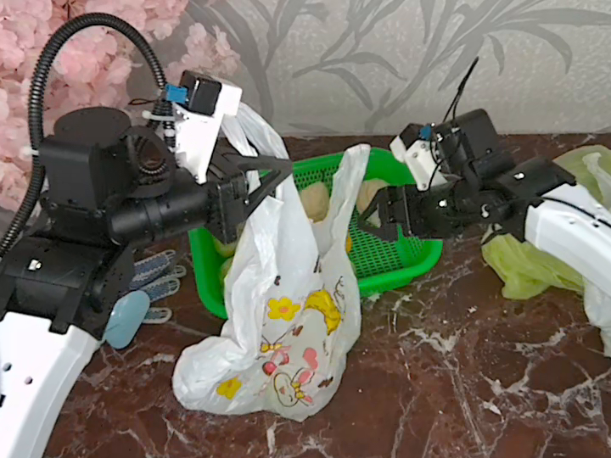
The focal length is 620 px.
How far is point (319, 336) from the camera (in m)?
0.78
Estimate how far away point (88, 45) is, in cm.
71.0
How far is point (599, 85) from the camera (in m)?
1.20
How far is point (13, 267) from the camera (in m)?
0.46
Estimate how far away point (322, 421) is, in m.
0.88
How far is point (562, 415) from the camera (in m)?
0.88
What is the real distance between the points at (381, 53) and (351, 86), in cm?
9.1
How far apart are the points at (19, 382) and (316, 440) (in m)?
0.52
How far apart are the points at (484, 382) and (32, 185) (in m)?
0.69
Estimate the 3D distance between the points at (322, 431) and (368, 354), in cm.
13.1
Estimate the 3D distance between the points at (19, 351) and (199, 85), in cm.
24.3
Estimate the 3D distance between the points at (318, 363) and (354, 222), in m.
0.20
